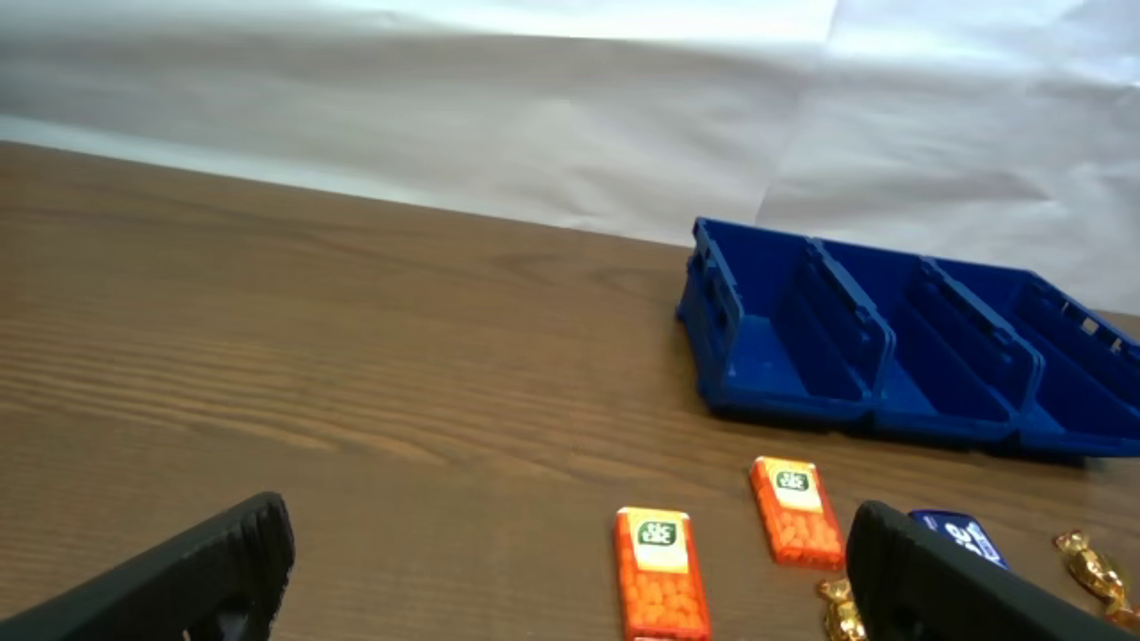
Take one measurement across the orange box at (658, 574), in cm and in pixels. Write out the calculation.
Real span ≈ 3.7 cm
Opposite edges: (620, 579), (698, 570)
Apparent span = √((698 - 620)² + (579 - 570)²) = 79 px
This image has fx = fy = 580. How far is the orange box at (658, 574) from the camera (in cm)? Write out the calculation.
Distance from the camera = focal length × real span / apparent span = 580 × 3.7 / 79 = 27.2 cm
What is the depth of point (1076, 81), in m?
0.524
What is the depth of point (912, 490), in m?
0.359
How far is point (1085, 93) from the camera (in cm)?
53.0
